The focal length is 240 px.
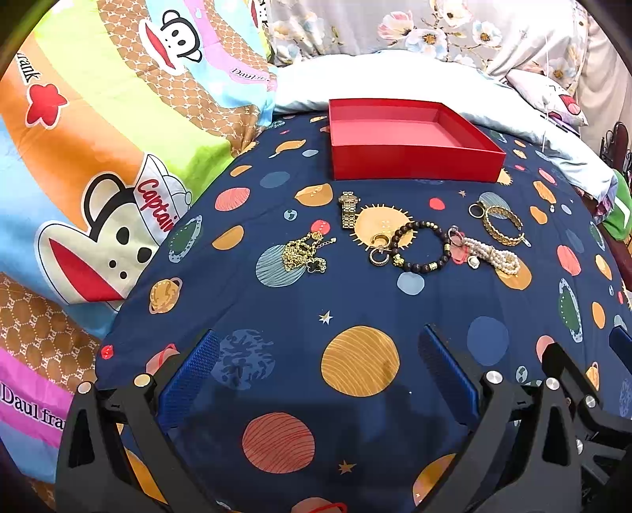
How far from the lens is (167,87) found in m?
0.303

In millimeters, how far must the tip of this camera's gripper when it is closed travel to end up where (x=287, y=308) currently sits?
65

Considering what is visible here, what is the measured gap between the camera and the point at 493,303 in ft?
0.551

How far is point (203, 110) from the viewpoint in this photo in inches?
14.05

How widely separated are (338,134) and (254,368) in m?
0.379

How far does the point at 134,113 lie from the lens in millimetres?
224

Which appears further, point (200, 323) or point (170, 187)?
point (170, 187)

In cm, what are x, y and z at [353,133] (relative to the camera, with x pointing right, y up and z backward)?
(6.5, 21.7, -38.6)

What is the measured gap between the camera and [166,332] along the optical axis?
183mm

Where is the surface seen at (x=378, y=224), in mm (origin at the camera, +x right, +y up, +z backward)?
(63, 32, -240)

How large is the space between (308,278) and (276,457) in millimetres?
145

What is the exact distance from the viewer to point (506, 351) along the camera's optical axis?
5.50 inches

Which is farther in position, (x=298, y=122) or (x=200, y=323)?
(x=298, y=122)

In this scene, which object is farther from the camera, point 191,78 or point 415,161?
point 191,78

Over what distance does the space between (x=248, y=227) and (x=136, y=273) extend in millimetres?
151

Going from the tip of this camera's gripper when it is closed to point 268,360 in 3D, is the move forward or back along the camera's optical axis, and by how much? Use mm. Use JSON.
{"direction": "forward", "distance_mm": 33}

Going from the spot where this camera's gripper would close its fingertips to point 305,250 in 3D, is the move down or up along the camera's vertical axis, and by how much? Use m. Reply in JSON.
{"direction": "up", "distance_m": 0.041}

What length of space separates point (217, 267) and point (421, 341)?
19.0cm

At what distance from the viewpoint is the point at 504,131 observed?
15.72 inches

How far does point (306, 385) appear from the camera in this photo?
15.0 centimetres

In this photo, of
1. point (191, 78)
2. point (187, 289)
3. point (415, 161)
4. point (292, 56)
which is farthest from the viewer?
point (292, 56)

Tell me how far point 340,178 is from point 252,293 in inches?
6.92

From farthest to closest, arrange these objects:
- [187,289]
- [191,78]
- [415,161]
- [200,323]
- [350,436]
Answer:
[191,78] > [415,161] > [187,289] > [200,323] > [350,436]

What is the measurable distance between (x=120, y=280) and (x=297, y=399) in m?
0.233

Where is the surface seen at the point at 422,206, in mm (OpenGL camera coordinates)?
(119, 56, -252)

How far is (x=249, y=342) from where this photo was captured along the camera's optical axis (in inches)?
6.84

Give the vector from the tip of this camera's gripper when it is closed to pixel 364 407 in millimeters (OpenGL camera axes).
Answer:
(32, -65, -6)
